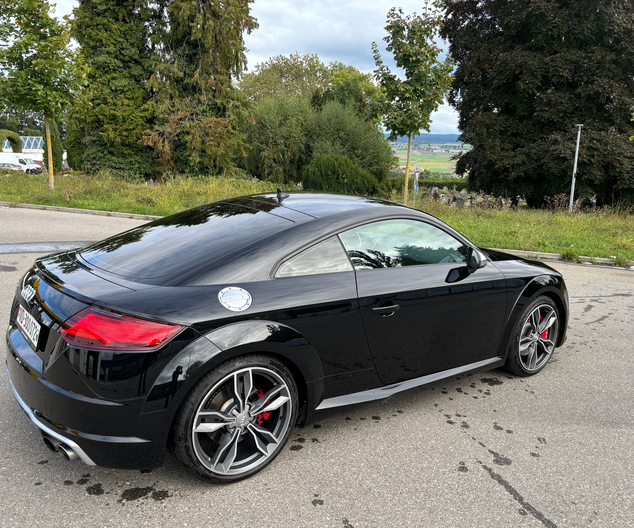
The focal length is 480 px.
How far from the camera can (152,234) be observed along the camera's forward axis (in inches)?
123

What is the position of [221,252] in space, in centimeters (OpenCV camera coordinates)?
(-54, -7, 267)

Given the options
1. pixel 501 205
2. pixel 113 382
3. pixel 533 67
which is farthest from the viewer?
pixel 533 67

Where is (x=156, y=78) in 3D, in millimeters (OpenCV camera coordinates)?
(-10837, -12542, 32125)

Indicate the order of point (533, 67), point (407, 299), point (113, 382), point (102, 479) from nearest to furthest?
point (113, 382)
point (102, 479)
point (407, 299)
point (533, 67)

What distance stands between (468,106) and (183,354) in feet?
121

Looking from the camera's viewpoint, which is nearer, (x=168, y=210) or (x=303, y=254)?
(x=303, y=254)

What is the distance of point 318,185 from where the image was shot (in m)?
28.3

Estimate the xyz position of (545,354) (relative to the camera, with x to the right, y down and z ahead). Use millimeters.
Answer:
(1990, 792, 4152)

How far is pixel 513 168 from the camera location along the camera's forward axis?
30.2 meters

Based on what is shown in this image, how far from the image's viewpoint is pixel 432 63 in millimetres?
15367

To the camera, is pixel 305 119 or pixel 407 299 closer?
pixel 407 299

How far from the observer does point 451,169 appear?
41.5m

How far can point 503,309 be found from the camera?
3.64m

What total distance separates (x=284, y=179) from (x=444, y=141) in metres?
17.1

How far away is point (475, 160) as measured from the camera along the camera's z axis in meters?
33.3

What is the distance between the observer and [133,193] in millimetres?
16922

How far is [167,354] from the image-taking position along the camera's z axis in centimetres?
219

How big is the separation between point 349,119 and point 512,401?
36.4 m

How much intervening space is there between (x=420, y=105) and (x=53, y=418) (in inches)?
609

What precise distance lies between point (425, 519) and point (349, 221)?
1706mm

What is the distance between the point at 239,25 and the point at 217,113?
6.42 m
